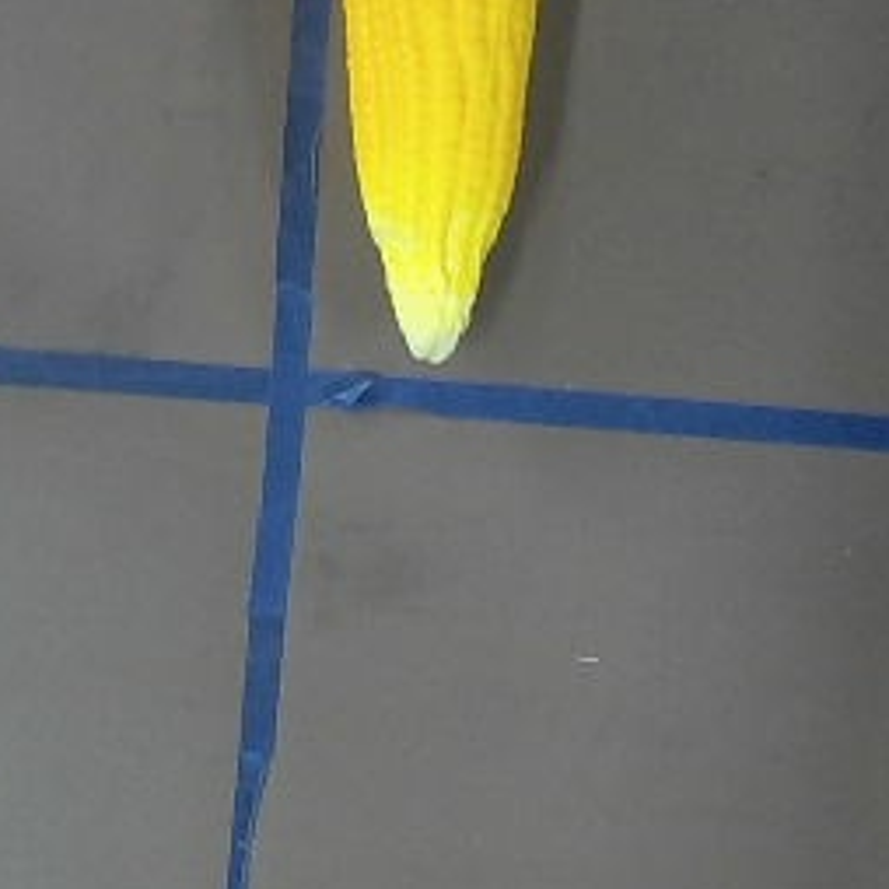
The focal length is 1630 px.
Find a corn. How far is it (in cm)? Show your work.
Location: (439, 36)
Edge pixels: (349, 71), (531, 80)
Span in the image = sqrt((531 - 349)^2 + (80 - 71)^2) = 182 px
Actual span: about 4.4 cm
Distance = focal length * actual span / span in the image = 1630 * 4.4 / 182 = 39.4 cm
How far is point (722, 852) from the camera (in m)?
0.47
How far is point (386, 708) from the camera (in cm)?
45.3
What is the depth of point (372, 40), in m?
0.39
